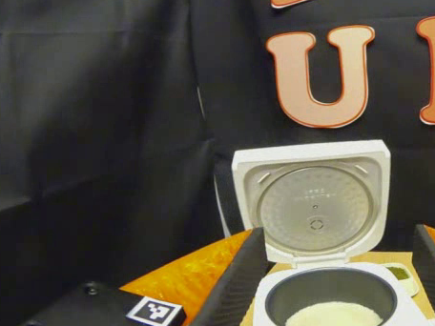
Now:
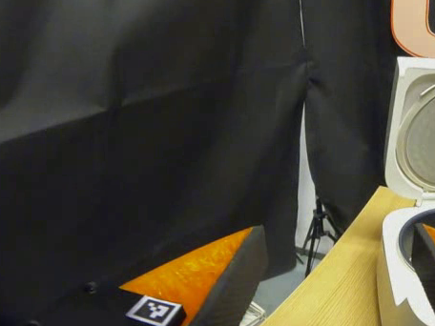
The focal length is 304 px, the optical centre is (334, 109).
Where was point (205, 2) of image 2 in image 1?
[101, 96]
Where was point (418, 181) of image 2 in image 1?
[286, 249]
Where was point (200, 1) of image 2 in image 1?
[97, 96]
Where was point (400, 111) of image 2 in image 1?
[244, 197]
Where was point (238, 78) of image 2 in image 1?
[141, 161]
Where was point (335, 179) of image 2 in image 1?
hidden
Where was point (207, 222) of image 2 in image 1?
hidden
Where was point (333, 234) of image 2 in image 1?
hidden
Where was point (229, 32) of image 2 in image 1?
[127, 121]
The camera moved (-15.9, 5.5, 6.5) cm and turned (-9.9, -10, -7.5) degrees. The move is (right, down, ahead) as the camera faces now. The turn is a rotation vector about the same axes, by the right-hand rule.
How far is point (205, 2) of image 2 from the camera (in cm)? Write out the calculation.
In image 1: (101, 96)
Lens distortion: too large to triangulate
Depth by eye ≈ 58.0 cm
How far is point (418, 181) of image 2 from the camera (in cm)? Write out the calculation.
In image 1: (286, 249)
Lens distortion: too large to triangulate
Depth by eye ≈ 45.2 cm
